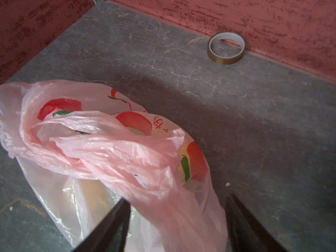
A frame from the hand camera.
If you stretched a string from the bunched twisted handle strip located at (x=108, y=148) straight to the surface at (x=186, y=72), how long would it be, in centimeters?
29.2
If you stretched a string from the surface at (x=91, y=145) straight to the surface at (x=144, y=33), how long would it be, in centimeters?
41.9
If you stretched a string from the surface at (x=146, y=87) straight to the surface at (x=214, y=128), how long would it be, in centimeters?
18.9
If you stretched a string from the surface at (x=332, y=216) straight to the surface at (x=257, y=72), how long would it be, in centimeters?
27.0
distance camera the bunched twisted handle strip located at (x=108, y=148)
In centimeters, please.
10.7
